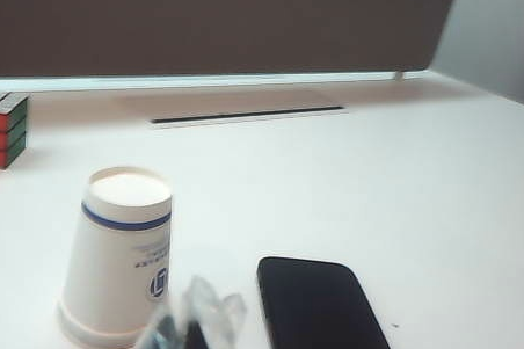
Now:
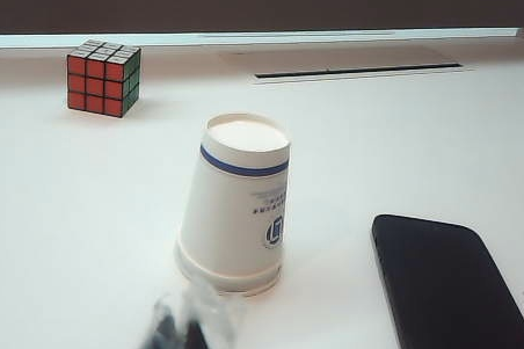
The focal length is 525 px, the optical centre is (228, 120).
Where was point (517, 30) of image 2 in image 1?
[393, 74]
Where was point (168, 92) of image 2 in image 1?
[59, 140]
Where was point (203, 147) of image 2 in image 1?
[84, 204]
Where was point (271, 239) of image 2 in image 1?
[155, 292]
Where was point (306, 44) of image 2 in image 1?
[202, 88]
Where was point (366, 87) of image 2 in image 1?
[257, 130]
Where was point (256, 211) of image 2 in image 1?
[139, 265]
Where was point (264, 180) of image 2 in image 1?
[146, 233]
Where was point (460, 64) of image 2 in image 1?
[343, 106]
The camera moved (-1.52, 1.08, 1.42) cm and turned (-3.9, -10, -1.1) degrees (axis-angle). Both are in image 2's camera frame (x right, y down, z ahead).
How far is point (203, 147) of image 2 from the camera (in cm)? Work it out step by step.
In image 1: (84, 204)
Lens distortion: small
Without the rotation = (84, 204) rotated by (3.9, 10, 1.1) degrees = (179, 164)
Disparity in x = 179 - 203 = -24 px
Pixels from centre = 179 - 228 = -49 px
Depth = (focal length * move right - pixels from centre * move ahead) / disparity = (525 * (-1.52) - (-49) * 1.42) / (-24) = (-798 - (-69.58)) / (-24) = -728.42 / (-24) = 30.4 cm
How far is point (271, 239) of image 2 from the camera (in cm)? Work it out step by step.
In image 1: (155, 292)
Lens distortion: small
Without the rotation = (155, 292) rotated by (3.9, 10, 1.1) degrees = (245, 251)
Disparity in x = 245 - 271 = -26 px
Pixels from centre = 245 - 228 = 17 px
Depth = (focal length * move right - pixels from centre * move ahead) / disparity = (525 * (-1.52) - 17 * 1.42) / (-26) = (-798 - 24.14) / (-26) = -822.14 / (-26) = 31.6 cm
